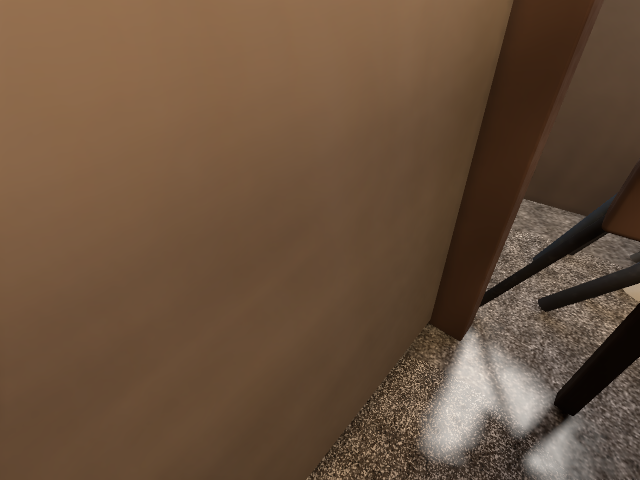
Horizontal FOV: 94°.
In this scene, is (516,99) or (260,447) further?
(516,99)

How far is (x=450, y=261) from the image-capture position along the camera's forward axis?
4.048ft

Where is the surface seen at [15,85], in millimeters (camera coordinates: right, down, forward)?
(-202, -103, 199)

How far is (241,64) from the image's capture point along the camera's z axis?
30.3 cm

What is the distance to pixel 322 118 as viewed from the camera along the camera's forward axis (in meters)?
0.415

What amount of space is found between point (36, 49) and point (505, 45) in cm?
95.6

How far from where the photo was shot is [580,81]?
5.927 feet

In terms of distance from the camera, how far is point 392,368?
135.5 centimetres

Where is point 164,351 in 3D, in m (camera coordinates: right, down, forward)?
(-0.195, 0.139, 0.374)

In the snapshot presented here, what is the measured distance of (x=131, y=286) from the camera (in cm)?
31.1

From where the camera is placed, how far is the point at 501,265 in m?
1.807

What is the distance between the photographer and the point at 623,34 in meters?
1.605

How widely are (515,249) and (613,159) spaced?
820 millimetres

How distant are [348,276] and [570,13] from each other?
0.767 metres

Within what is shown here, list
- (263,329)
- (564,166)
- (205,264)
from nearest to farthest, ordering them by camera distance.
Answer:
(205,264), (263,329), (564,166)

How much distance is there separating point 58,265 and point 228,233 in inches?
6.45

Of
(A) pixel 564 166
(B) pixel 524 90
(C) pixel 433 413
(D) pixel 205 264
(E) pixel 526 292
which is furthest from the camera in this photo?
(A) pixel 564 166

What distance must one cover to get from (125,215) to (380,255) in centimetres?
57.2

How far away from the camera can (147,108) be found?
259mm

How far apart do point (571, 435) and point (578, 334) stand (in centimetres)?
51.1

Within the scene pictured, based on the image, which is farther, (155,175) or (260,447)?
(260,447)

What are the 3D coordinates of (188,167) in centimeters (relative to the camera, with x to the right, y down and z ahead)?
(-13.4, -7.4, 30.5)

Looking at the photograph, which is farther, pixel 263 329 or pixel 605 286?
pixel 605 286
